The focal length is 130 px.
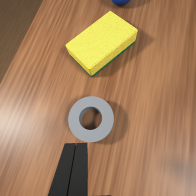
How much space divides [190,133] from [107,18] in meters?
0.210

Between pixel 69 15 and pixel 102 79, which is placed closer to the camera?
pixel 102 79

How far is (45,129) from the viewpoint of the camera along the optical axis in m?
0.194

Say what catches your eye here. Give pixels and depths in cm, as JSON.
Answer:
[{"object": "sponge", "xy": [102, 43], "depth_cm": 19.9}]

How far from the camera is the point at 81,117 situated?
192 millimetres

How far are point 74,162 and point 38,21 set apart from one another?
1.006 feet

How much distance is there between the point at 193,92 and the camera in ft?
0.627

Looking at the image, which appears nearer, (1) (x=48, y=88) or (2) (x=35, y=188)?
(2) (x=35, y=188)

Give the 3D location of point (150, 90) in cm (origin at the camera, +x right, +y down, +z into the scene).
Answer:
(7.8, -1.2, 19.8)

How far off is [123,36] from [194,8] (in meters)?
0.153

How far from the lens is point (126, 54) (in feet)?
0.732

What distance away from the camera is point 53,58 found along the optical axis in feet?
0.774

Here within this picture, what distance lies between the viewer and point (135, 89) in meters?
0.201

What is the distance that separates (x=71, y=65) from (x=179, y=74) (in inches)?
6.87

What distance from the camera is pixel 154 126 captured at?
0.594 feet

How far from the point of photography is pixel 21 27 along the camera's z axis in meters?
1.522

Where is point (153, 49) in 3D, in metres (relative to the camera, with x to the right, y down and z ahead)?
(0.093, -0.081, 0.220)

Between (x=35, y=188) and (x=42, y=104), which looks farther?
(x=42, y=104)
